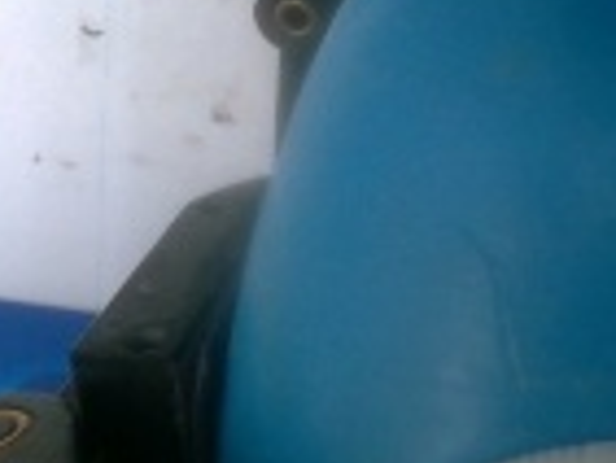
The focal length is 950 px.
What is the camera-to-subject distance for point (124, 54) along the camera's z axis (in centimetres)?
32.7

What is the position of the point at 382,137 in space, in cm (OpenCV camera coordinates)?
(0.6, -0.7, 7.0)

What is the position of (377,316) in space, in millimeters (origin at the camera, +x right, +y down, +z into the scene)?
(5, 6, 68)

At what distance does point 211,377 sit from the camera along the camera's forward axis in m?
0.082

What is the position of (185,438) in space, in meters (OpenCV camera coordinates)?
(-0.009, 0.016, 0.078)

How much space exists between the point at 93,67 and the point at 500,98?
28.1cm

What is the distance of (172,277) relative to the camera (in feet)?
0.287

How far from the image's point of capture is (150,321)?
0.081 m

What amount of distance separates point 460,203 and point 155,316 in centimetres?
2.9

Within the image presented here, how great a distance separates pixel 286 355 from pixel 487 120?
2.3cm

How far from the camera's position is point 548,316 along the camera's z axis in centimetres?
6.4

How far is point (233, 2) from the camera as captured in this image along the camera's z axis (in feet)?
1.031

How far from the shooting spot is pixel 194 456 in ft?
0.259

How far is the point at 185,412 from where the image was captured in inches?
3.08

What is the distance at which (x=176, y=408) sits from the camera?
0.078 meters
